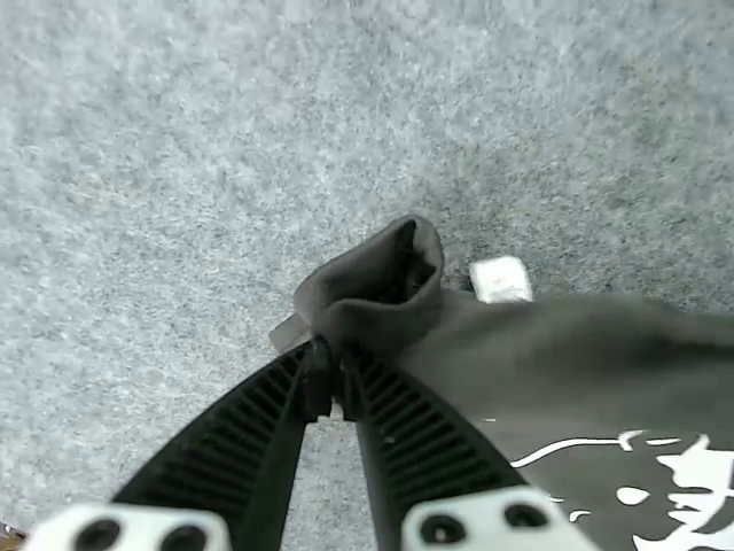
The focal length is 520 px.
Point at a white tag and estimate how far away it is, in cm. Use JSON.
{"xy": [500, 280], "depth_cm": 17.2}
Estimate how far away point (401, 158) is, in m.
0.161
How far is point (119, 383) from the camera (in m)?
0.197
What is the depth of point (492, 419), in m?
0.181
